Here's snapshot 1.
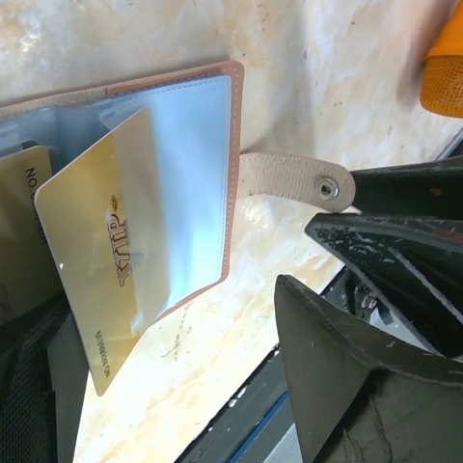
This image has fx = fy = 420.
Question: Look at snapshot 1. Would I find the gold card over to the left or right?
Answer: Left.

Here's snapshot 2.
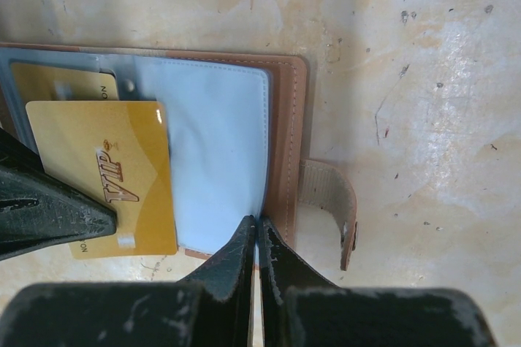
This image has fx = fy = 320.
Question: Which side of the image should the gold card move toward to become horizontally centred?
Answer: Right.

